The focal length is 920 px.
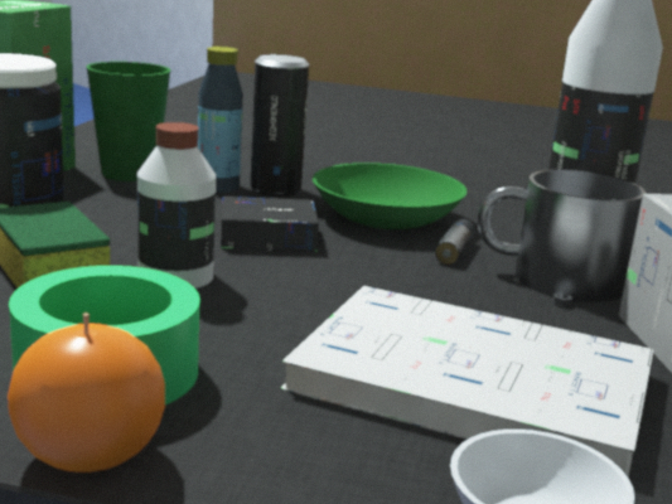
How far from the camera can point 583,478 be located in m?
0.452

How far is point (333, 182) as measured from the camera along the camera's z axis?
2.975 feet

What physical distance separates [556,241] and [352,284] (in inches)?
6.37

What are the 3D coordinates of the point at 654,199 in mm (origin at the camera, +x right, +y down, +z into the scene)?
(225, -37, 646)

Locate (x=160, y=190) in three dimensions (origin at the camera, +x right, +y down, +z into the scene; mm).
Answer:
(-125, -44, 654)

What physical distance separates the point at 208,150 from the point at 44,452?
0.521 m

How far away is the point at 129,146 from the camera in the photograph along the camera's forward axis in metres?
0.920

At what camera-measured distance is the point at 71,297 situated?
564 mm

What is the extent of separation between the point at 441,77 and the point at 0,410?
1170 mm

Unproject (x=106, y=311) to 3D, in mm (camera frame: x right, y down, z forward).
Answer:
(-145, 38, 580)

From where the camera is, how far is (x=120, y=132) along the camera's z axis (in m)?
0.913

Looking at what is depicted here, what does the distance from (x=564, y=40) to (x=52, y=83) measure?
0.968 meters

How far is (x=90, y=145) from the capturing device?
1063 millimetres

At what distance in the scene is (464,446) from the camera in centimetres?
44.8

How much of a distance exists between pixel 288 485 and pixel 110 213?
44.8 cm

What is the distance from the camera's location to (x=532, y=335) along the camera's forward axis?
0.602 m

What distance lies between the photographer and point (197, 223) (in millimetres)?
669

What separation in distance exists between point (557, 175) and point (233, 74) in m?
0.331
